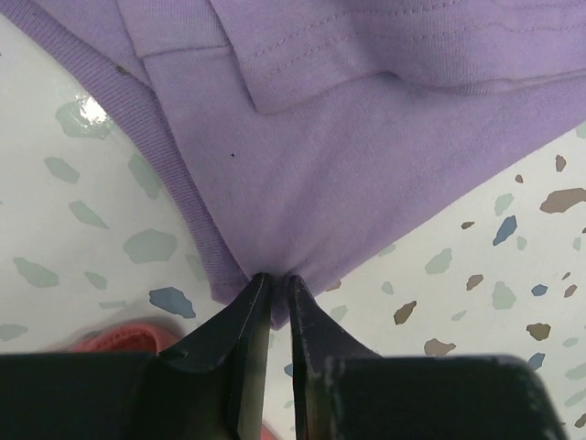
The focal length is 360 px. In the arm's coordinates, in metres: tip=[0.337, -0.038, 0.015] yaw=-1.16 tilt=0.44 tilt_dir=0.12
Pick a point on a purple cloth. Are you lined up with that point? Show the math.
Purple cloth: at (330, 123)
Spot straight below the gripper: (279, 281)
Offset right in the image: about 0.020 m
Offset up in the image: about 0.063 m
Image right, in the arm's axes = (cos(yaw), sin(yaw)) = (cos(-1.16), sin(-1.16)) = (0.399, -0.917)
Image up, in the arm's axes = (-sin(yaw), cos(yaw)) = (0.917, 0.399)
Move = offset right * image right + offset up * image up = 0.020 * (0.399, -0.917) + 0.063 * (0.917, 0.399) = (0.066, 0.007) m
Goal = tip + move = (0.337, -0.038) + (0.066, 0.007) = (0.403, -0.031) m
Distance to move = sqrt(0.066^2 + 0.007^2) = 0.066 m
Lined up (within 0.02 m)? 0.066 >= 0.02, so no
